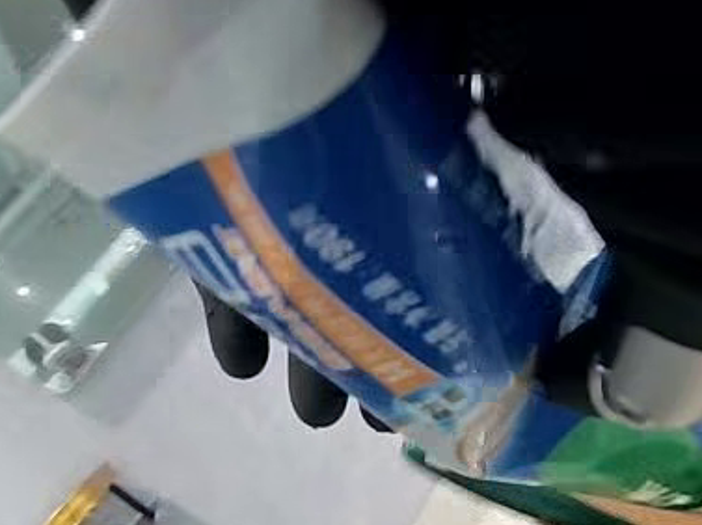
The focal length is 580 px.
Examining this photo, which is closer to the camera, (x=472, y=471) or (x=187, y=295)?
(x=472, y=471)

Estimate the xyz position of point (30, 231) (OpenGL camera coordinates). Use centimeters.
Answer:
(-24.7, 2.3, -45.9)

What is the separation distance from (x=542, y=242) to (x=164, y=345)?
1.358 ft

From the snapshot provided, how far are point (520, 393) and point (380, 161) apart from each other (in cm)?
6.6

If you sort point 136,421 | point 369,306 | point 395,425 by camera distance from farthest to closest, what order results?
1. point 136,421
2. point 395,425
3. point 369,306

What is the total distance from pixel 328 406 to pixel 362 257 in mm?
81

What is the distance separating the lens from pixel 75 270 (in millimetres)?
458

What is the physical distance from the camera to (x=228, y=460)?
0.456 meters

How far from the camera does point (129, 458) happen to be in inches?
17.21

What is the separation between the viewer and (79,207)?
0.473m

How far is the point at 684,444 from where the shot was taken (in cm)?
14.7

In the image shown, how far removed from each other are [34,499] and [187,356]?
14.7 centimetres

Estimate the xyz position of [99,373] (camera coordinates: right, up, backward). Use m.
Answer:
(-0.194, -0.086, -0.447)

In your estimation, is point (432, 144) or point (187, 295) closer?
point (432, 144)

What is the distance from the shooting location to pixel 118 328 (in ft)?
1.501

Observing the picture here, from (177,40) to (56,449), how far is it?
44.6 cm

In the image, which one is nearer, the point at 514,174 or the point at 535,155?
the point at 535,155

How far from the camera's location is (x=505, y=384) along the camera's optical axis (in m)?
0.113

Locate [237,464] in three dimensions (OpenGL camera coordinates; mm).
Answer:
(-92, -163, -458)

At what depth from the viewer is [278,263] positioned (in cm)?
8.4

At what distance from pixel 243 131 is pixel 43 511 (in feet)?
1.476

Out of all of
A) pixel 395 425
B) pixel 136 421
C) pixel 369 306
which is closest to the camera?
pixel 369 306

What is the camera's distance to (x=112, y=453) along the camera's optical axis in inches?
17.15
